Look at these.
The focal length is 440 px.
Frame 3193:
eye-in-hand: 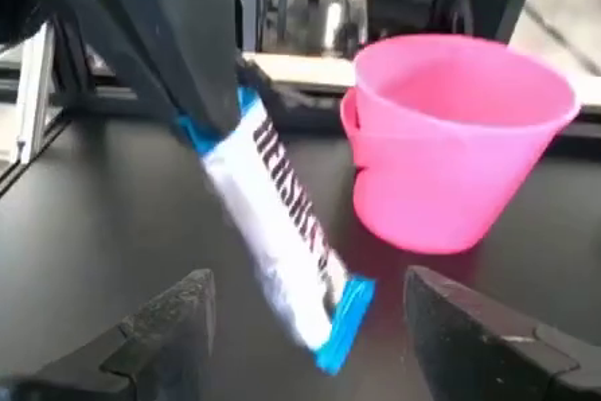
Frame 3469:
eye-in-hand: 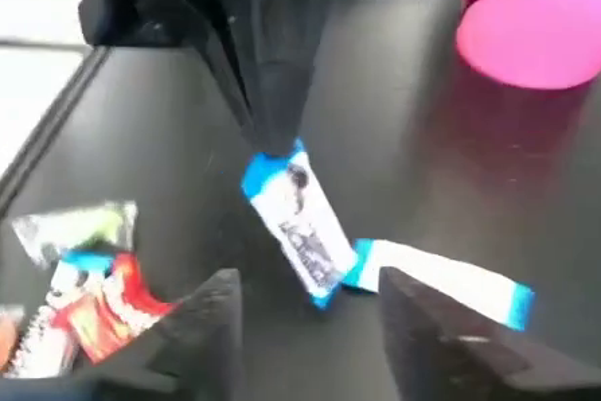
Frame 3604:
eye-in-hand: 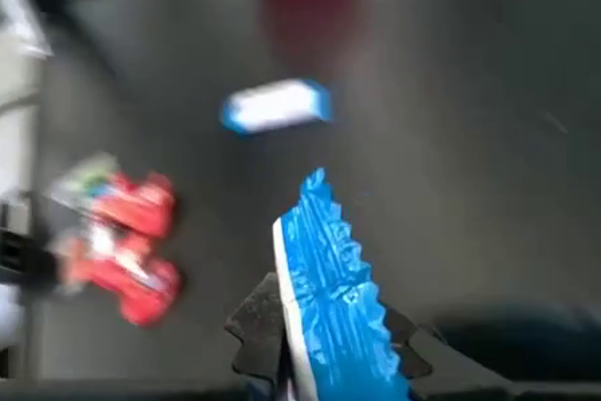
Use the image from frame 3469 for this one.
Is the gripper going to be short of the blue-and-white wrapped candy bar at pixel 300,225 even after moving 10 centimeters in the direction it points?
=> no
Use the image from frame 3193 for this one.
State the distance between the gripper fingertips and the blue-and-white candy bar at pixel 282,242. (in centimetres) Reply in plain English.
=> 2 centimeters.
